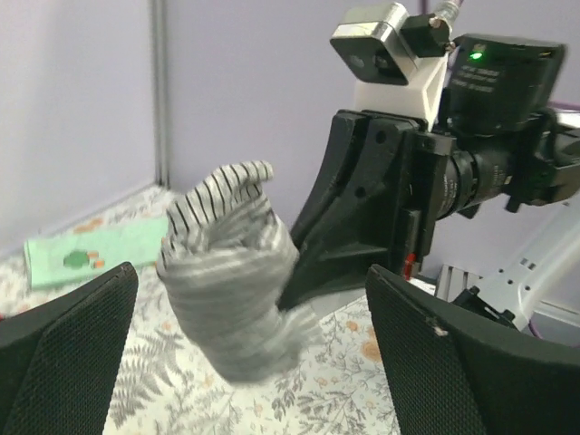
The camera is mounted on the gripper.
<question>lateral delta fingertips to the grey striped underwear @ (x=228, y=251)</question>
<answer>left 1.2 centimetres</answer>
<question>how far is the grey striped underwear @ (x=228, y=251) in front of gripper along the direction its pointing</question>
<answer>2.6 centimetres</answer>
